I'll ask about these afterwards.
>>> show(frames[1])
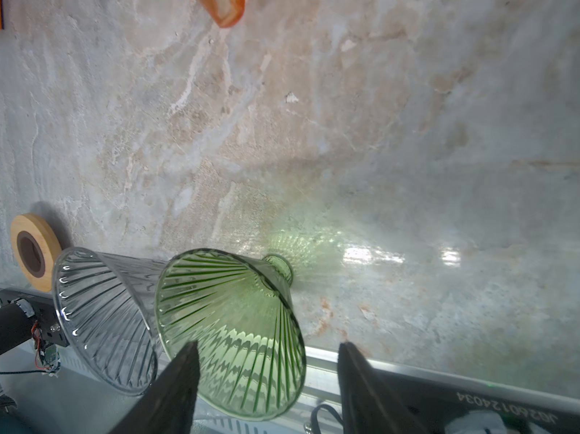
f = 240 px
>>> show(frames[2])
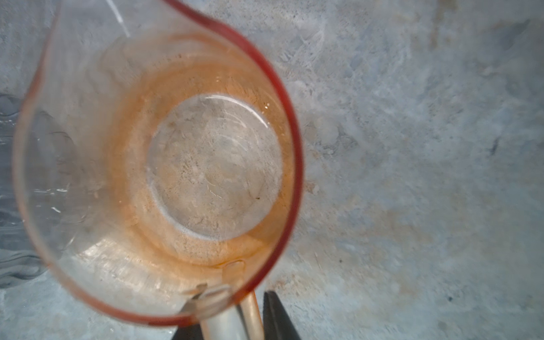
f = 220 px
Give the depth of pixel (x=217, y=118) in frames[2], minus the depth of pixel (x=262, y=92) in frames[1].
-3.3 cm
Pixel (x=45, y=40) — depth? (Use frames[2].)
12.9 cm
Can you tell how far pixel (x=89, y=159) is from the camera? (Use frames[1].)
24.7 cm
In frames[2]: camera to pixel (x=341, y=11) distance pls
14.3 cm
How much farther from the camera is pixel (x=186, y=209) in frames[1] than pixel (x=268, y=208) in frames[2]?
7.7 cm
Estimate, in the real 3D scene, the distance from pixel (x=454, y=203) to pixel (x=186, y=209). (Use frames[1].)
20.4 cm
